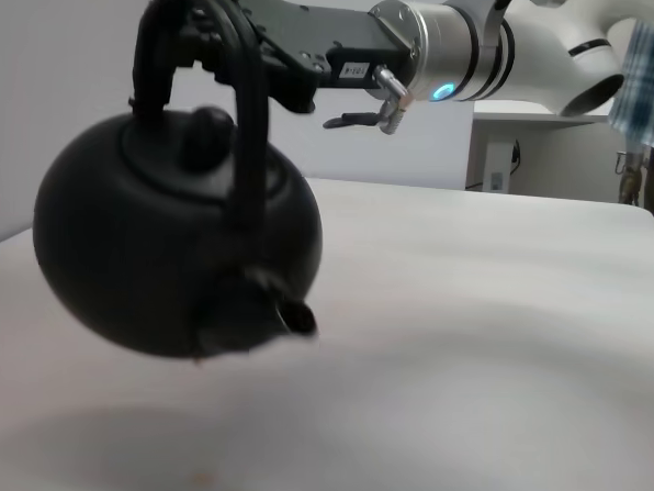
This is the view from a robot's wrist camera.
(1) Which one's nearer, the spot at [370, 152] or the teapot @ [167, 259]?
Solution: the teapot @ [167, 259]
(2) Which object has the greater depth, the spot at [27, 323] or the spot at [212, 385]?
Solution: the spot at [27, 323]
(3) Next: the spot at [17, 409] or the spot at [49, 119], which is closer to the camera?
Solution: the spot at [17, 409]
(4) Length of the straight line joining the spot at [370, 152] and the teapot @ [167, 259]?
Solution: 61.1cm
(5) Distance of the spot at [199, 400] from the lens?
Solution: 38.4cm
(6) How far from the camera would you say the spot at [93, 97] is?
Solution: 74.5cm
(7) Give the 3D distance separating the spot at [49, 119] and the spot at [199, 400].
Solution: 41.8cm
